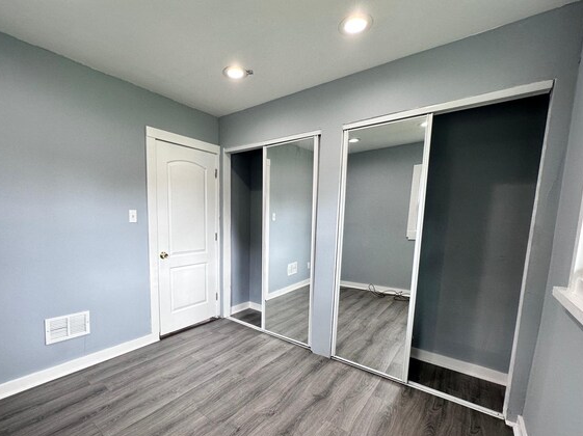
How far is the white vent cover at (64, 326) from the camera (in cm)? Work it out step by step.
Edges: (44, 332), (90, 322)
True size ≈ 38.5 cm
Apparent size = √((90 - 44)² + (332 - 322)²) = 47 px
Focal length ≈ 260 px
Depth = focal length × true size / apparent size = 260 × 38.5 / 47 = 213.0 cm
